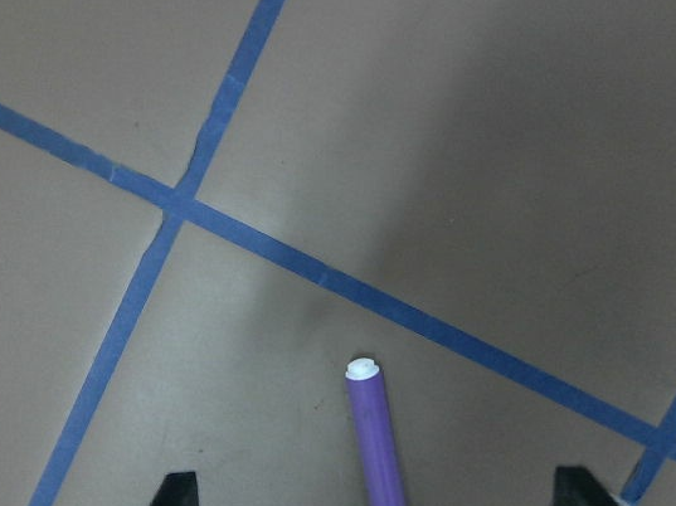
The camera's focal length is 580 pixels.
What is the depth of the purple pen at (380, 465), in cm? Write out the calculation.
Actual span ≈ 1.5 cm
Edge pixels: (364, 469), (397, 463)
Span in pixels = √((397 - 364)² + (469 - 463)²) = 34 px
Depth = focal length × actual span / span in pixels = 580 × 1.5 / 34 = 25.6 cm
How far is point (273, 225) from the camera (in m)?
0.255
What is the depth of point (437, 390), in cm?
26.2
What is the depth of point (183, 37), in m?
0.245
